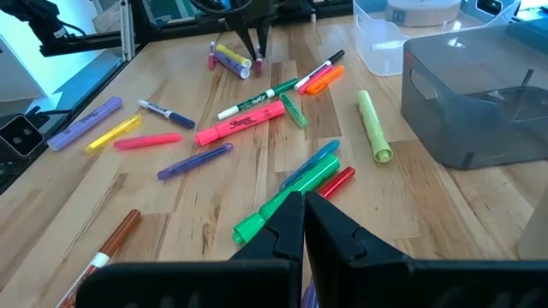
For a person standing where the camera is and facing the same way, which hand, left or right, is farther from the purple marker at <80, 127>? -> right
A vertical line starts at the photo's centre and slides sideways. To reach a side edge without ever crossing the purple marker at <80, 127>, which way should it slide, right or left? -> right
Does reaching the green highlighter at <246, 229> with the camera take a longer move than reaching the purple marker at <80, 127>? -> no
Cropping away the upper part of the picture bit by bit, which of the purple marker at <80, 127> or the green highlighter at <246, 229> is the last to remain? -> the green highlighter
